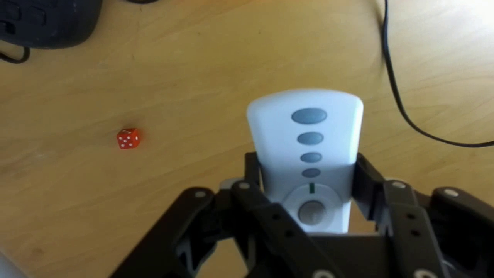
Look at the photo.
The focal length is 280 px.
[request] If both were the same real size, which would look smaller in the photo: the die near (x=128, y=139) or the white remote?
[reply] The die.
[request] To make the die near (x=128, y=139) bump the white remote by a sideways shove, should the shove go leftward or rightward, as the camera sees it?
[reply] Rightward.
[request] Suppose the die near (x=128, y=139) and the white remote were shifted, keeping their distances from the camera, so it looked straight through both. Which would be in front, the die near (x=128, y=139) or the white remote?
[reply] The white remote.
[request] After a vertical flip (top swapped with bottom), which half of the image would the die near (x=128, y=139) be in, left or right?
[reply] Left.
